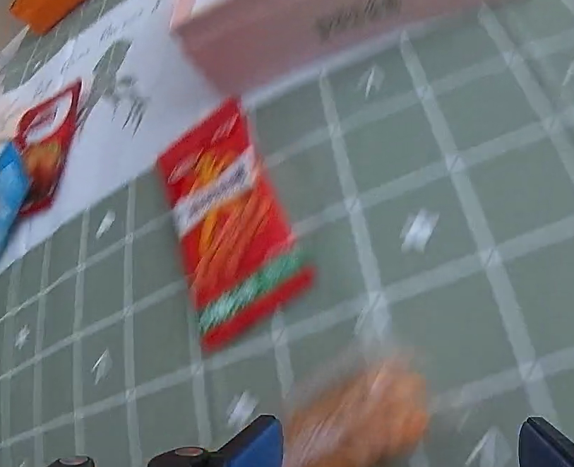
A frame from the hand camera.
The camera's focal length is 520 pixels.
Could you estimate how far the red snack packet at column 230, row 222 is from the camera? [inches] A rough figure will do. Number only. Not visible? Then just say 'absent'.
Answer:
11
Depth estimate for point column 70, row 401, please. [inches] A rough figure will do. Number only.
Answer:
12
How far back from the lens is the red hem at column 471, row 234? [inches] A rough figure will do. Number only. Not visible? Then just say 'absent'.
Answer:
absent
